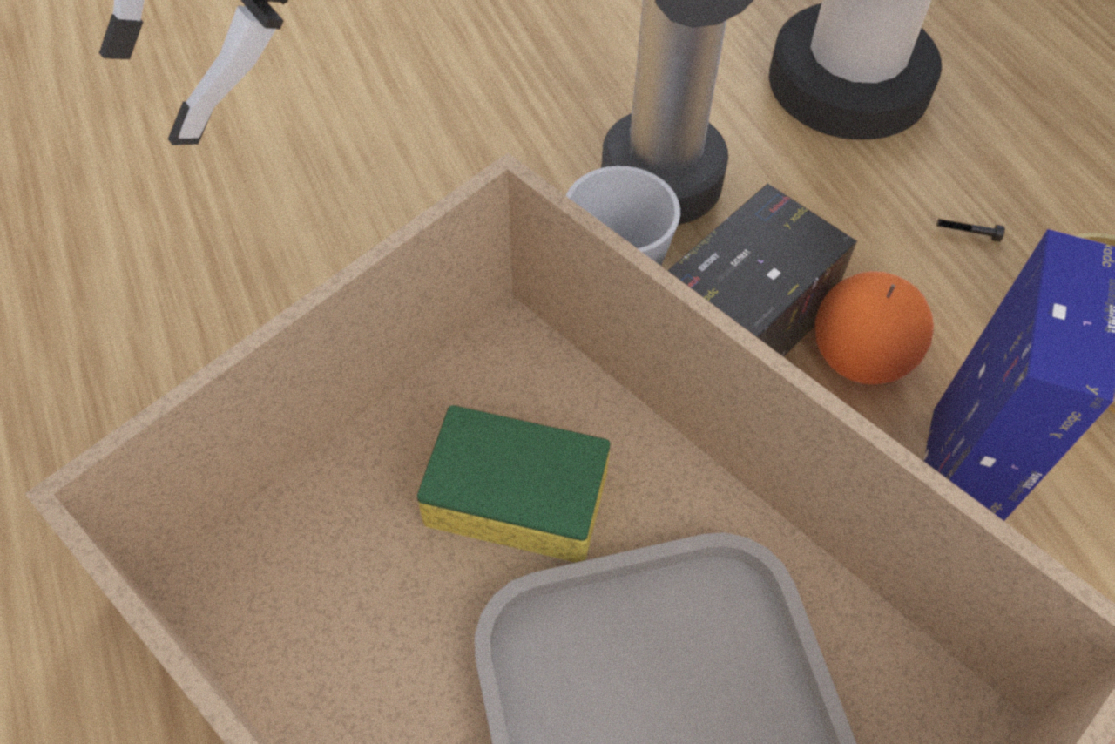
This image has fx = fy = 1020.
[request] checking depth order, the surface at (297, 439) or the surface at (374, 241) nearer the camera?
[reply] surface at (297, 439)
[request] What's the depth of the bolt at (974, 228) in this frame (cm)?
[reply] 69.4
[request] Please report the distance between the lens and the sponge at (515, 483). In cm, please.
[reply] 55.0
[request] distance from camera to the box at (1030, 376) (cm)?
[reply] 43.7
